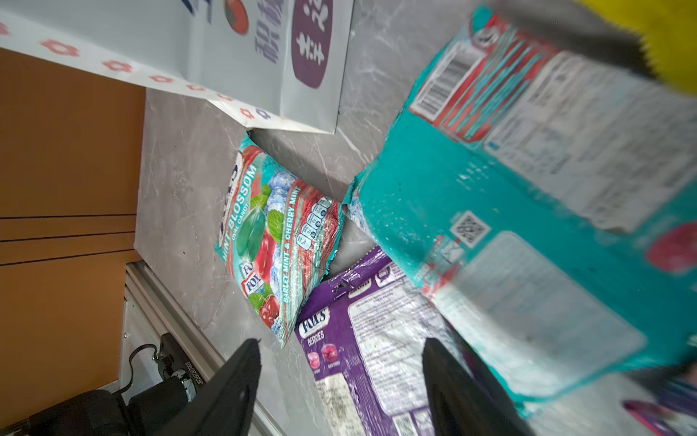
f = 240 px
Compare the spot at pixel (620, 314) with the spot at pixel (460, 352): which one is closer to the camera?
the spot at pixel (620, 314)
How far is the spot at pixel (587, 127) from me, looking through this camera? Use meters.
roughly 0.09 m
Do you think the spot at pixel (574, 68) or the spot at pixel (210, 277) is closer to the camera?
the spot at pixel (574, 68)
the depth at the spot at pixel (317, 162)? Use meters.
roughly 0.21 m
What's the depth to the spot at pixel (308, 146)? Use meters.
roughly 0.22 m
